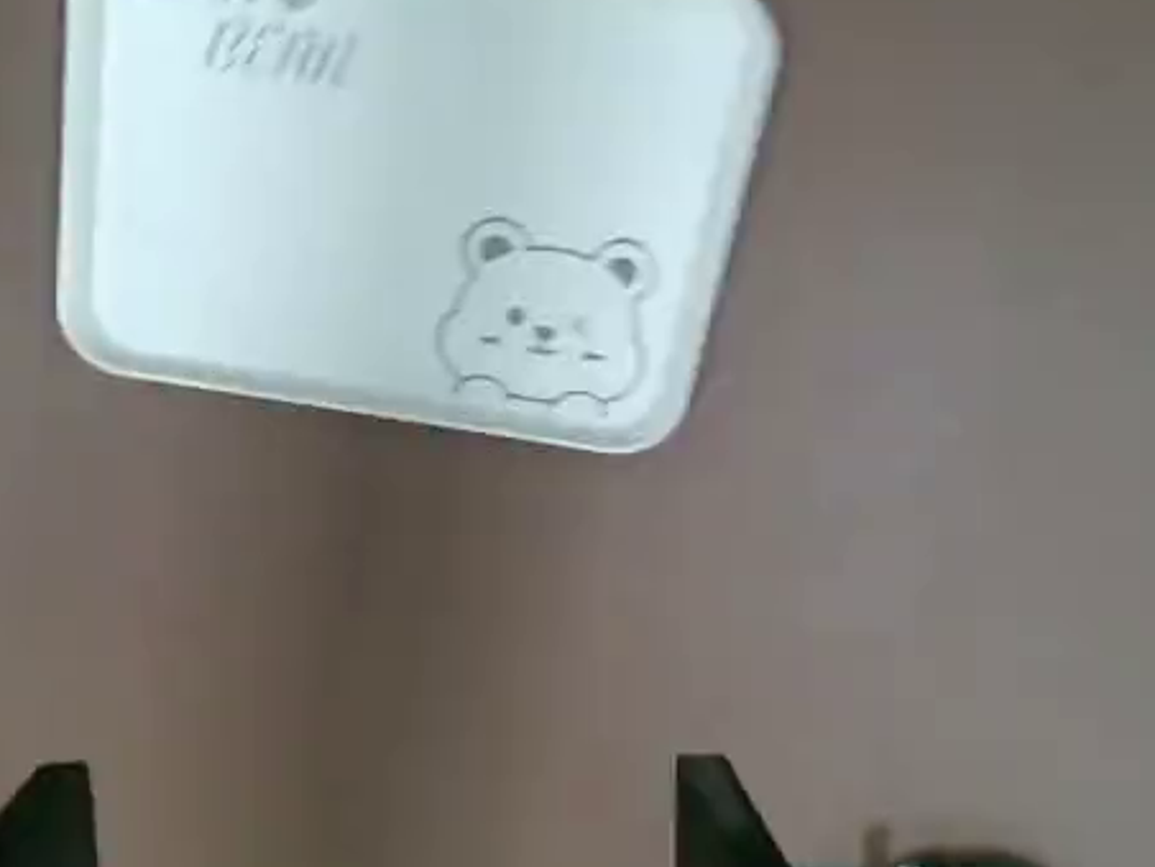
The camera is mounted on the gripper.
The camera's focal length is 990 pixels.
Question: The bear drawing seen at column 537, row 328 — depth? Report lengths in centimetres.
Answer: about 48.6 cm

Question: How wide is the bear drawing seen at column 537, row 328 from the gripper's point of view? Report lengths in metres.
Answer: about 0.091 m

